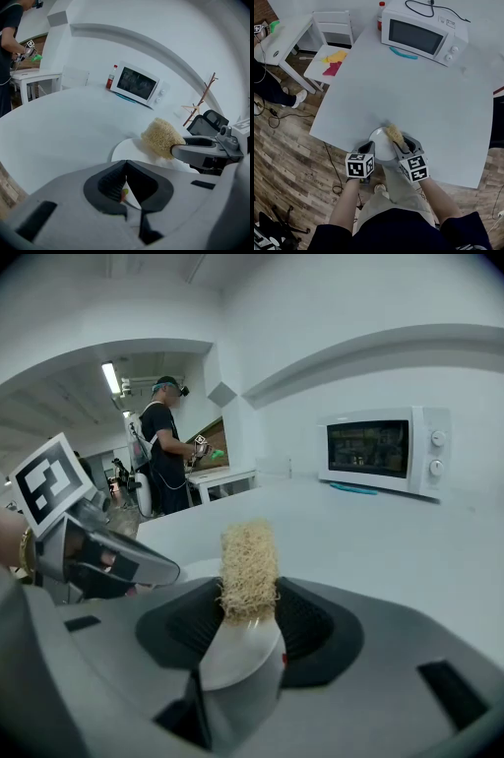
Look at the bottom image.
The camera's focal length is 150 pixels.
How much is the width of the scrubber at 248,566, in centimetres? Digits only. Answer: 3.4
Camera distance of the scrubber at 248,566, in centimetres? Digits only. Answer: 8.3
